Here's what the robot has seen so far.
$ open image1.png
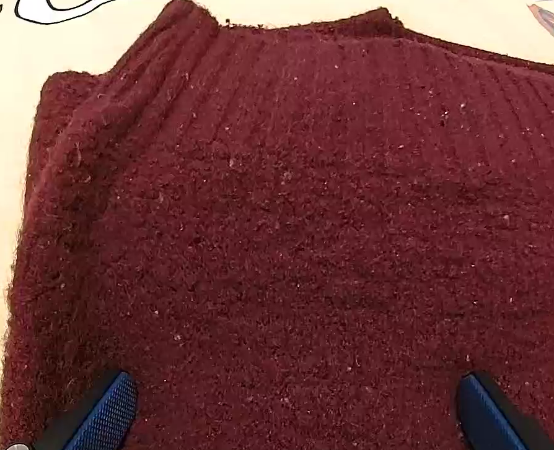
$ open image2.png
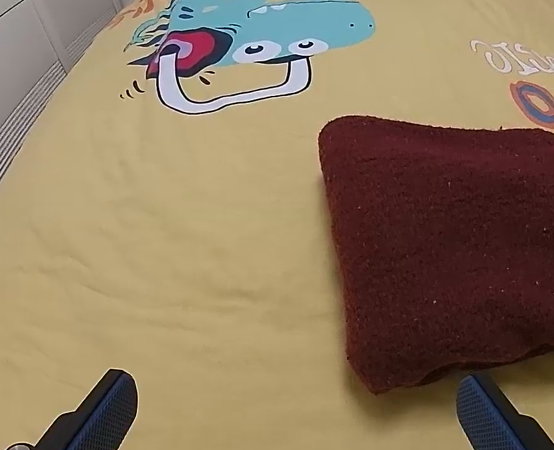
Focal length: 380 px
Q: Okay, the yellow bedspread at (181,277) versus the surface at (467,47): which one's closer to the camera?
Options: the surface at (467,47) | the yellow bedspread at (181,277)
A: the yellow bedspread at (181,277)
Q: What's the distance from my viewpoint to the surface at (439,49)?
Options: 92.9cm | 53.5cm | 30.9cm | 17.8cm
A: 53.5cm
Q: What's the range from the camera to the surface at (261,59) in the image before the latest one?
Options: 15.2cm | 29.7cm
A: 15.2cm
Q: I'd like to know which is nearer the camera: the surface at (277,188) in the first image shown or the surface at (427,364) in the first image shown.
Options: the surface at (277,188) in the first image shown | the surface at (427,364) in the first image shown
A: the surface at (427,364) in the first image shown
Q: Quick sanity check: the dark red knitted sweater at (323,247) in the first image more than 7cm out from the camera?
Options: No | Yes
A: Yes
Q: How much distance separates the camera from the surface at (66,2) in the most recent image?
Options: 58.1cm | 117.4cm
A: 117.4cm
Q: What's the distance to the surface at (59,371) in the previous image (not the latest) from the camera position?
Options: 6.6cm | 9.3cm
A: 9.3cm
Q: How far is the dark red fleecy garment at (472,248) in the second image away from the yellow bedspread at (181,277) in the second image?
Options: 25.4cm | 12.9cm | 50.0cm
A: 25.4cm
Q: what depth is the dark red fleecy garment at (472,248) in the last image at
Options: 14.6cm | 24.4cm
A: 24.4cm
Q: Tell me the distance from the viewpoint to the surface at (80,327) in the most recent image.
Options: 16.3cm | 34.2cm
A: 34.2cm
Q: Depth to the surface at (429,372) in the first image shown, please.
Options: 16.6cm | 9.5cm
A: 9.5cm
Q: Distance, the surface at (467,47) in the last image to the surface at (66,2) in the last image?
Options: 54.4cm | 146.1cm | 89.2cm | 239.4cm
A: 146.1cm
